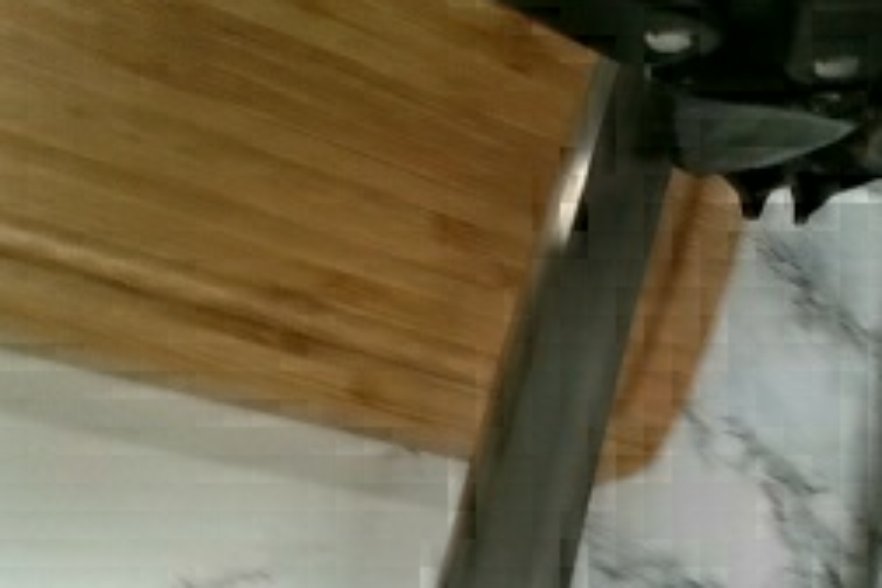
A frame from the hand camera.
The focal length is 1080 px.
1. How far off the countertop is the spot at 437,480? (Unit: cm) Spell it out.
zero centimetres
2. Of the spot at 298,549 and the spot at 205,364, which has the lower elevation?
the spot at 298,549
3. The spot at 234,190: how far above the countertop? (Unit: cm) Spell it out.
two centimetres
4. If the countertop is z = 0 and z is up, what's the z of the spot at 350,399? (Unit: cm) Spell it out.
two centimetres
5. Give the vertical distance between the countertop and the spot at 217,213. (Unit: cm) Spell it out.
two centimetres
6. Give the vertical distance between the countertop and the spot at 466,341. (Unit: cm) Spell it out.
two centimetres
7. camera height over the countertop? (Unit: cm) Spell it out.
twenty-six centimetres
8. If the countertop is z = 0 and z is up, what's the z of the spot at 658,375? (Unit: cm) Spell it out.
two centimetres
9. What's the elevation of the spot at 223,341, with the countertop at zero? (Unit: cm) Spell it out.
two centimetres
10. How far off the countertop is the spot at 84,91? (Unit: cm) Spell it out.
two centimetres
